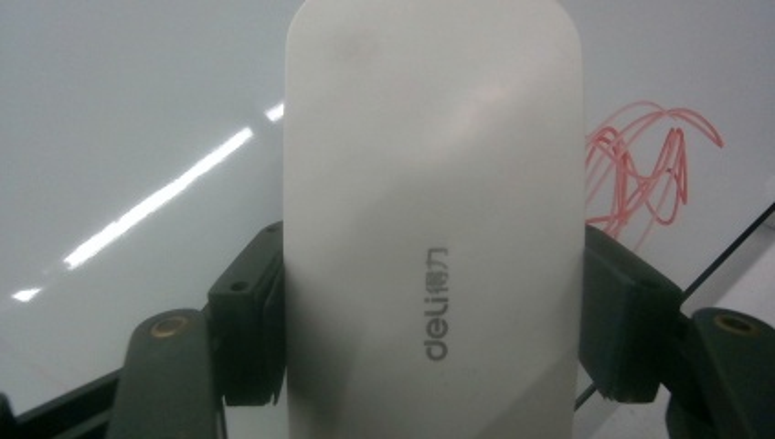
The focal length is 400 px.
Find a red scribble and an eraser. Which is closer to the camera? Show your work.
Red scribble: at (646, 169), depth ≈ 16.8 cm
Eraser: at (434, 220), depth ≈ 8.1 cm
Compare the depths: 8.1 < 16.8
Closer: eraser
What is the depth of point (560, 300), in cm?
8.3
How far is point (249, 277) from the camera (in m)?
0.072
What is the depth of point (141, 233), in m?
0.123
